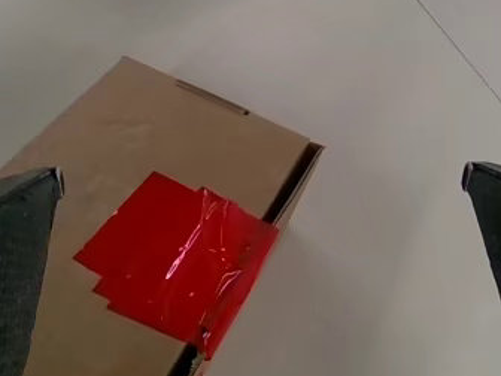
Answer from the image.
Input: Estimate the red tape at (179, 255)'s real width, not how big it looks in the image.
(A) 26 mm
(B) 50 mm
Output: B
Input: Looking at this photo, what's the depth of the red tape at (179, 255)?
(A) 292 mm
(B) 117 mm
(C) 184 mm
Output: C
